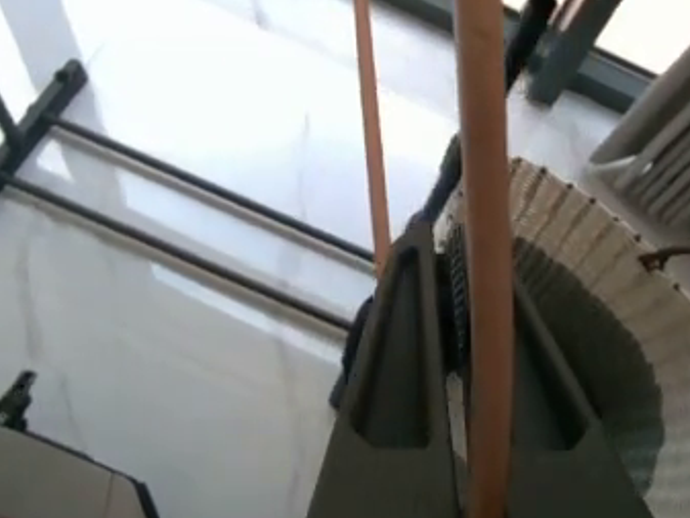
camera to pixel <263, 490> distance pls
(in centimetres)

104.3

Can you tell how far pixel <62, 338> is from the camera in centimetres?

106.7

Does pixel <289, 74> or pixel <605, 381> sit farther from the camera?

pixel <289, 74>

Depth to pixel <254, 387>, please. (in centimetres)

108.4

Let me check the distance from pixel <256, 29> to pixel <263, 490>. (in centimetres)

83.6

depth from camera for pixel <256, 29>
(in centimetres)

127.7

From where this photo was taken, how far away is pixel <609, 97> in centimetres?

136.5

